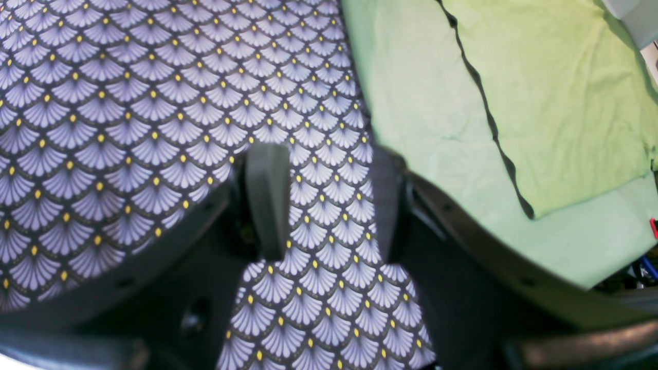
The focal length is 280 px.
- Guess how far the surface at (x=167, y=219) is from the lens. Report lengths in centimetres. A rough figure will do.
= 21
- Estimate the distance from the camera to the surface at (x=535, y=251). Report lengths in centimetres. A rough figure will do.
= 34
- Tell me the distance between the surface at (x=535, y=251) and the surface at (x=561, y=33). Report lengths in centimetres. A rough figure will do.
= 47
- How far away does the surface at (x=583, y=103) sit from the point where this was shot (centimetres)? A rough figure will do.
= 48
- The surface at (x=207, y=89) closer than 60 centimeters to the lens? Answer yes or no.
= yes
